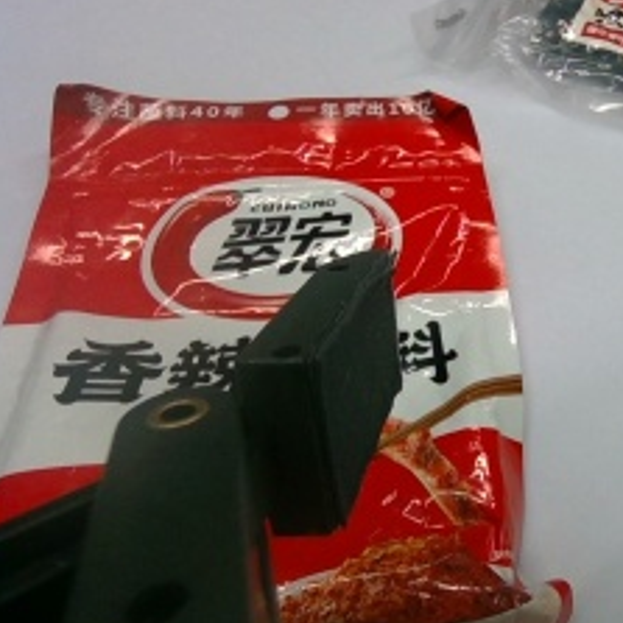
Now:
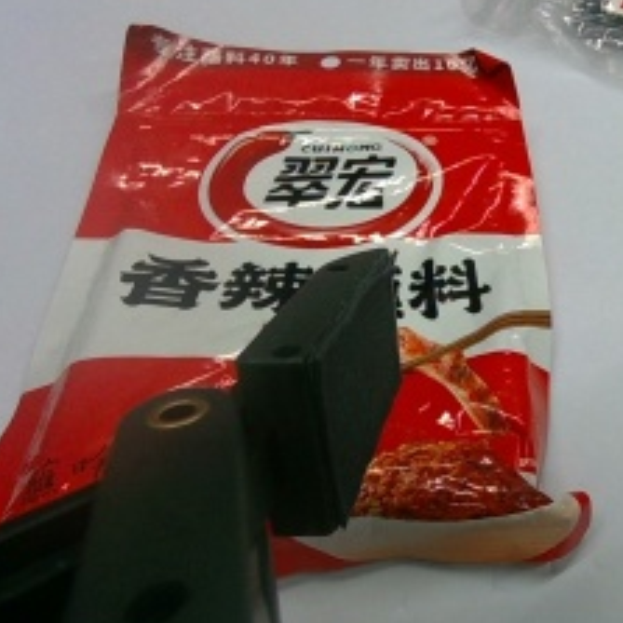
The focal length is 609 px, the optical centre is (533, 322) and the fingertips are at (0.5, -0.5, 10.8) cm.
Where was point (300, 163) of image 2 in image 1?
[249, 225]
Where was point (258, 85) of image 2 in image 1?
[202, 141]
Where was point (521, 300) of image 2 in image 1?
[489, 367]
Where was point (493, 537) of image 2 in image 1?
out of view
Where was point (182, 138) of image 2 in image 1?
[121, 204]
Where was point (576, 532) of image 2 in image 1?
out of view
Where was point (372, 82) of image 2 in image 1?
[324, 131]
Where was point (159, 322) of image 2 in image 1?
[97, 422]
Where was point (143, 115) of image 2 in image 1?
[78, 181]
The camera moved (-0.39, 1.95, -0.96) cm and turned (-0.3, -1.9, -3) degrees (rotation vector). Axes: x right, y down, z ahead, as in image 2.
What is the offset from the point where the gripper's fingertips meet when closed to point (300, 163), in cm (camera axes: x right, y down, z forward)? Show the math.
Match in image 1: (249, 225)
Lens distortion: small
Corrected for the turn = (249, 225) rotated by (0.3, 1.9, 3) degrees = (278, 209)
Shift in y = 209 - 163 = 46 px
Pixels from centre = 209 - 322 = -113 px
Depth = (focal length · move down - pixels from centre · move ahead) / shift = (609 · 1.95 - (-113) · (-0.96)) / 46 = (1187.55 - 108.48) / 46 = 1079.07 / 46 = 23.5 cm
Right of the camera = (x - centre x) · depth / focal length = (300 - 533) · 23.5 / 609 = -9.0 cm
Down from the camera = (y - centre y) · depth / focal length = (163 - 322) · 23.5 / 609 = -6.1 cm
From the fingertips = (right, down, depth) - fingertips = (-9.0, -6.1, 23.5) - (0.5, -0.5, 10.8) = (-9.5, -5.6, 12.7) cm
Between the fingers? no
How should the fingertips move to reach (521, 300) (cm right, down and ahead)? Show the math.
Match in image 1: (489, 367)
Lens distortion: small
Corrected for the turn = (489, 367) rotated by (0.3, 1.9, 3) degrees = (507, 362)
Shift in y = 362 - 300 = 62 px
Pixels from centre = 362 - 322 = 40 px
Depth = (focal length · move down - pixels from centre · move ahead) / shift = (609 · 1.95 - 40 · (-0.96)) / 62 = (1187.55 - (-38.4)) / 62 = 1225.95 / 62 = 19.8 cm
Right of the camera = (x - centre x) · depth / focal length = (521 - 533) · 19.8 / 609 = -0.4 cm
Down from the camera = (y - centre y) · depth / focal length = (300 - 322) · 19.8 / 609 = -0.7 cm
From the fingertips = (right, down, depth) - fingertips = (-0.4, -0.7, 19.8) - (0.5, -0.5, 10.8) = (-0.9, -0.2, 9.0) cm
Between the fingers? no
